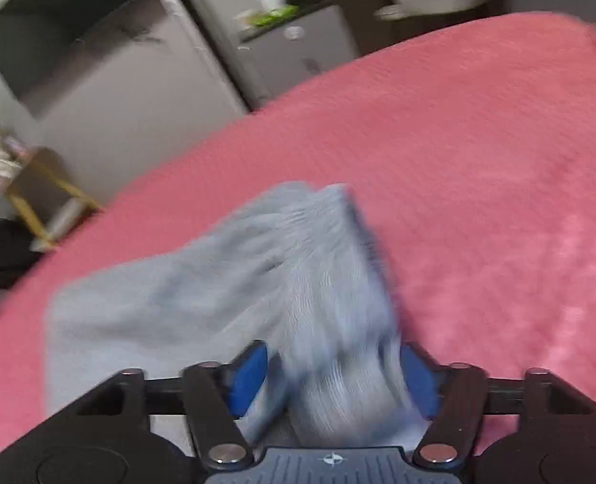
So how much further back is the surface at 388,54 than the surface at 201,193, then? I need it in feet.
0.3 feet
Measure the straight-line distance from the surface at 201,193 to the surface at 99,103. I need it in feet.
5.1 feet
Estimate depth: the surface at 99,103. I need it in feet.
5.1 feet
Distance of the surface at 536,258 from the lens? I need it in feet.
0.7 feet
